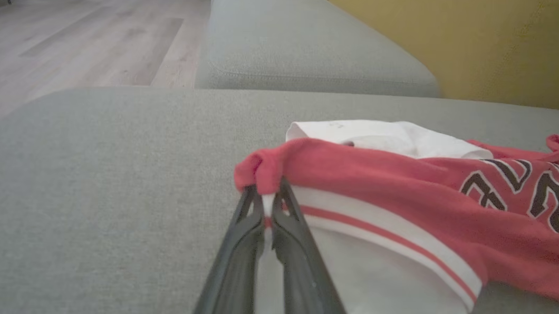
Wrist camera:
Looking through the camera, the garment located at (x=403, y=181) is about 13.5 centimetres away.
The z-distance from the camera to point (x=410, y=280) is 12.9 centimetres.
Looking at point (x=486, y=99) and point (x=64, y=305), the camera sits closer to point (x=64, y=305).
